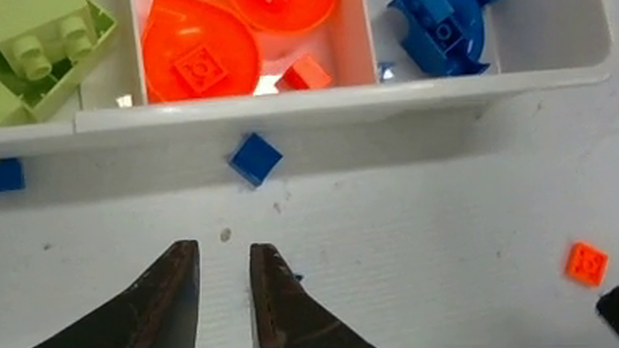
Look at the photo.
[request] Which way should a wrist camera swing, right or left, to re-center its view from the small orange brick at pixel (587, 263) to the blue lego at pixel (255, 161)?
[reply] Left
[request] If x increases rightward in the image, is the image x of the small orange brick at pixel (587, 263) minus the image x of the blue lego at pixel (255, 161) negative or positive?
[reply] Positive
